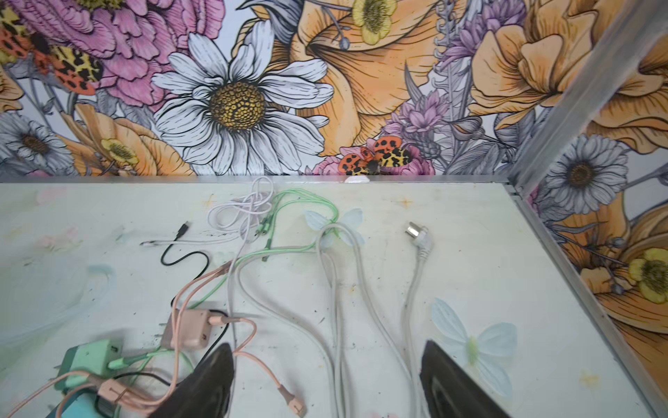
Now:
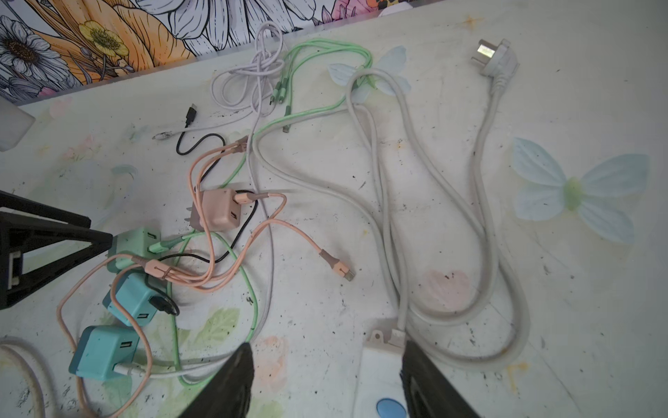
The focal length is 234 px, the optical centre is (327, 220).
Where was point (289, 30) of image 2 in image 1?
[279, 174]
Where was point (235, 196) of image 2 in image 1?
[209, 318]
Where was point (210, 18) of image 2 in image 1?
[218, 156]
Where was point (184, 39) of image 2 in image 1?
[191, 163]
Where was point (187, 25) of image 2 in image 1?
[197, 156]
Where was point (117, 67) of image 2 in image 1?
[121, 169]
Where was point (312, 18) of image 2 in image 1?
[297, 170]
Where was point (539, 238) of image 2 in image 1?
hidden
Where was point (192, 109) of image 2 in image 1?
[185, 225]
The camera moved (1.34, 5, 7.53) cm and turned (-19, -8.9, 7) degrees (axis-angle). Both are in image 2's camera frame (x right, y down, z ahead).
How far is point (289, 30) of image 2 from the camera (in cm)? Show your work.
In image 1: (279, 174)
Lens distortion: small, but non-square pixels can throw off triangulation
Estimated depth: about 40.3 cm
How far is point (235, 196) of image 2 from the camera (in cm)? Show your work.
In image 1: (209, 318)
Lens distortion: small, but non-square pixels can throw off triangulation
Estimated depth: about 26.4 cm
